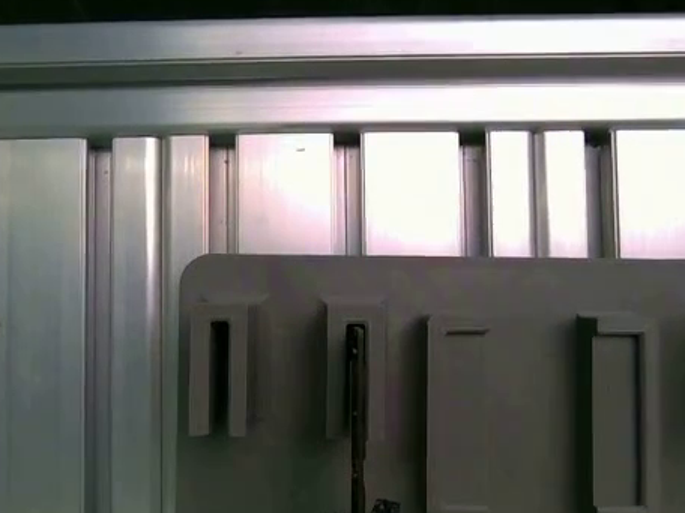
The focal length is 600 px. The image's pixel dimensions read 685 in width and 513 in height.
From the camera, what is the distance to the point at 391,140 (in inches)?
7.47

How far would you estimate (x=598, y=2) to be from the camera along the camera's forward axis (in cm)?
98.8

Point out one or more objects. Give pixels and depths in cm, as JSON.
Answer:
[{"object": "ram", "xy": [353, 407], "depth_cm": 15.4}]

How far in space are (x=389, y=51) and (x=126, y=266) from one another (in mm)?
107

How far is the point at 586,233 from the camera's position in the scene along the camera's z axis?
0.192 meters

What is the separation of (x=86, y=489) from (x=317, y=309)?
9.2 cm

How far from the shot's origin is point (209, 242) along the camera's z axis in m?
0.185

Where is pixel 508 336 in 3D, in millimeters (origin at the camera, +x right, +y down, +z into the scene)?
(50, 24, 181)

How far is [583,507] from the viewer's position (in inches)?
7.04

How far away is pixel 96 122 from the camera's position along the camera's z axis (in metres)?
0.185

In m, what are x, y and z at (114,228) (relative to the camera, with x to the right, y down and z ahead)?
(-0.072, -0.009, 0.183)

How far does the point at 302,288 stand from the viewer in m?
0.179

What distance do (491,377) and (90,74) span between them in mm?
157

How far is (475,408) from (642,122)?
106mm

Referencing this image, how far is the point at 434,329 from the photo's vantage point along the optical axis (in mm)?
171
